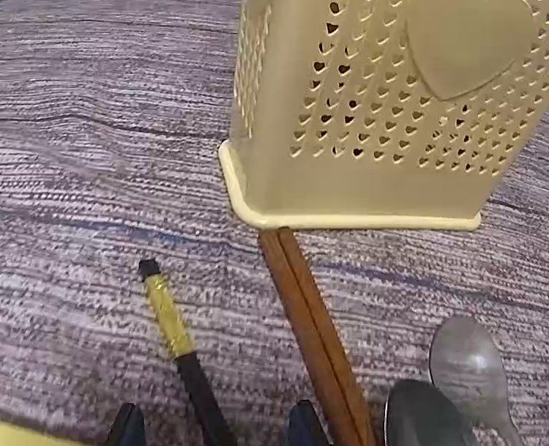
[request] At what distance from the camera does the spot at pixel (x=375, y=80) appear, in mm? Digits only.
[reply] 147
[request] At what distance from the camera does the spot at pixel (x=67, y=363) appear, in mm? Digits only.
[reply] 124
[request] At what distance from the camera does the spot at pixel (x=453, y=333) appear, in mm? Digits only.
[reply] 148
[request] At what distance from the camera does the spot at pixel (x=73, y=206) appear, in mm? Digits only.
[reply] 172
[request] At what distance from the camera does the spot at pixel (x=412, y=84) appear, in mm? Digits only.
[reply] 150
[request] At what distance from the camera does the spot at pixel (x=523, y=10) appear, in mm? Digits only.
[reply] 130
